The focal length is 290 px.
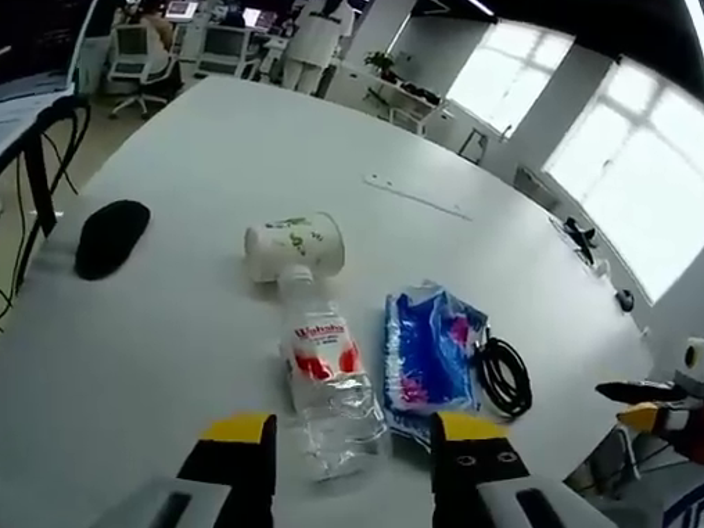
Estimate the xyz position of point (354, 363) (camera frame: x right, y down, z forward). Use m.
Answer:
(0.001, 0.069, 0.195)

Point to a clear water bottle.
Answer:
[326,380]

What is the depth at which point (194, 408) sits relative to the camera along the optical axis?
172 mm

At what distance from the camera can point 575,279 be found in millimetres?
829

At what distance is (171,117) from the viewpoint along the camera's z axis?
45.7cm

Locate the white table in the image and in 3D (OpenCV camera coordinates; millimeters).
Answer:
(179, 359), at (-136, 72, 191)

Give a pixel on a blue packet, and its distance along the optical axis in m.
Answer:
[427, 351], 0.264 m

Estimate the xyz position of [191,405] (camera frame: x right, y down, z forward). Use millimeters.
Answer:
(-118, 101, 172)

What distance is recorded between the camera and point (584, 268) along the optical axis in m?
1.06

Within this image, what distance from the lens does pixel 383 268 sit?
0.38 m

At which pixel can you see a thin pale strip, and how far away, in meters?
(415, 196), 0.598 meters

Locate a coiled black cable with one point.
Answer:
(503,374)

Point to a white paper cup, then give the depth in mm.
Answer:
(297, 244), 259 mm

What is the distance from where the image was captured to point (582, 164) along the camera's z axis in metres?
2.08

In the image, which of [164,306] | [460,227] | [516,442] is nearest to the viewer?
[164,306]

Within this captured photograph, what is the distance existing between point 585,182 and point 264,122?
2878mm

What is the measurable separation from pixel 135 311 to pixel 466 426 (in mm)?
254

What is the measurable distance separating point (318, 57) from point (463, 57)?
3043mm

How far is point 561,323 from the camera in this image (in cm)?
52.3

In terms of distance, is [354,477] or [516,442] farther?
[516,442]

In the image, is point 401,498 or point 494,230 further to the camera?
point 494,230

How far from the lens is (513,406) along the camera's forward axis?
0.929ft

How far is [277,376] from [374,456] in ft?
0.34
